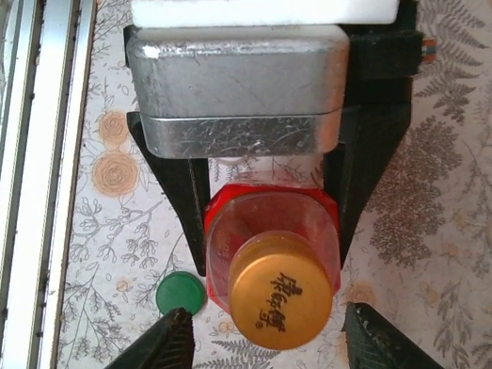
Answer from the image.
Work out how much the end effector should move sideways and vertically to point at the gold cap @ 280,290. The in-plane displacement between the gripper axis and the gold cap @ 280,290 amounts to 0.3 centimetres right and 0.5 centimetres up.
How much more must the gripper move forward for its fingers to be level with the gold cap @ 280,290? The along-axis distance from the fingertips to the gold cap @ 280,290 works out to 0.7 centimetres.
